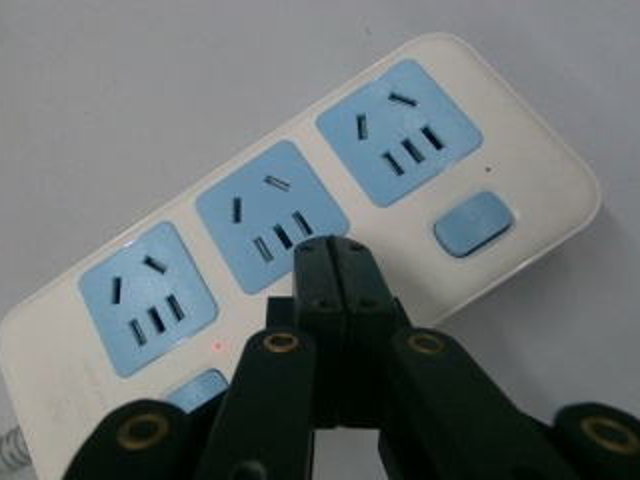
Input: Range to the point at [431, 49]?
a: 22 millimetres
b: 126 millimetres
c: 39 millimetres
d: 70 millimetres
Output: b
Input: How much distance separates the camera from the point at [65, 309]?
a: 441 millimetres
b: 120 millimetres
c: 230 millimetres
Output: b
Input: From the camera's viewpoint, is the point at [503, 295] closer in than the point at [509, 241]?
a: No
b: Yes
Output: a
